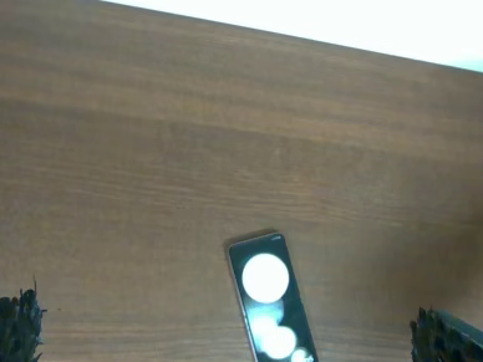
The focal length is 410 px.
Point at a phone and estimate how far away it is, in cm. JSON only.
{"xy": [274, 314], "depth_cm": 46.9}
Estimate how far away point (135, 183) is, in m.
0.473
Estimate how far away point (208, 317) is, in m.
0.459
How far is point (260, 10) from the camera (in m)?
0.511
